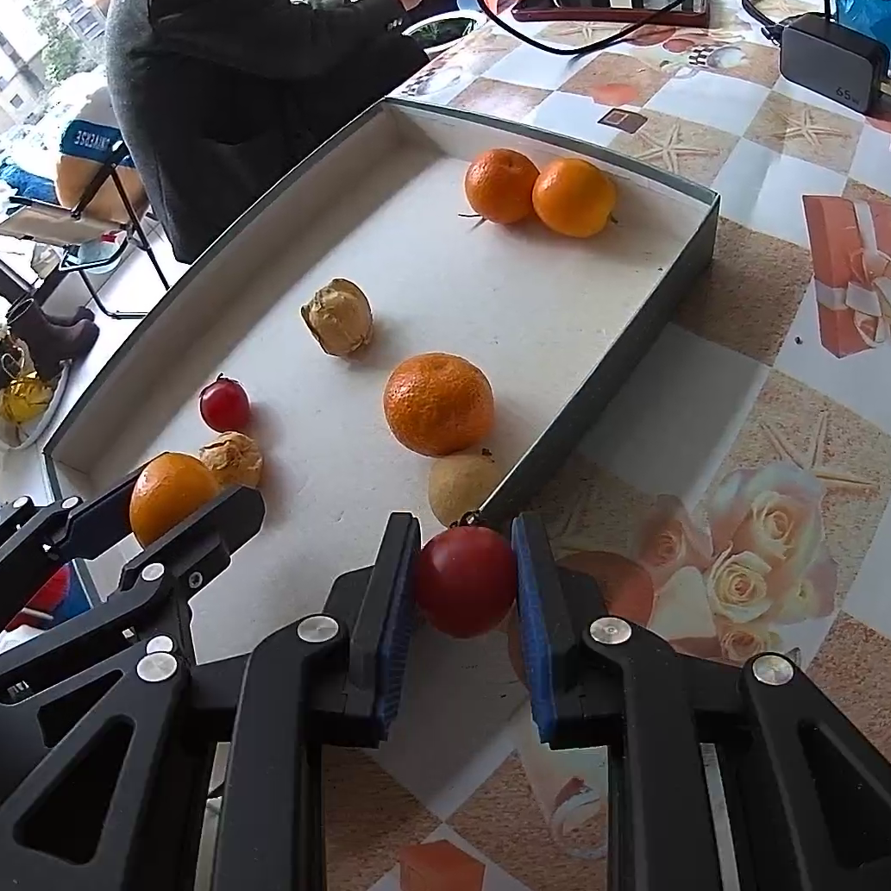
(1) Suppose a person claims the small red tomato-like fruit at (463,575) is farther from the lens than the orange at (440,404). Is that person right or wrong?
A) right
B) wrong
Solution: B)
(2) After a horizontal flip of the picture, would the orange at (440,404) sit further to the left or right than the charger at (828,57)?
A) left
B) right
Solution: B)
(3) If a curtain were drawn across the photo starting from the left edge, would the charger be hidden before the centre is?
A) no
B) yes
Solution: A)
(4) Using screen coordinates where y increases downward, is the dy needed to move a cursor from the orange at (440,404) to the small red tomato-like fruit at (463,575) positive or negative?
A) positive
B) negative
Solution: A)
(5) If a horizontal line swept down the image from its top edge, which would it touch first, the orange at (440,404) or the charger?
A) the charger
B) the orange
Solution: A)
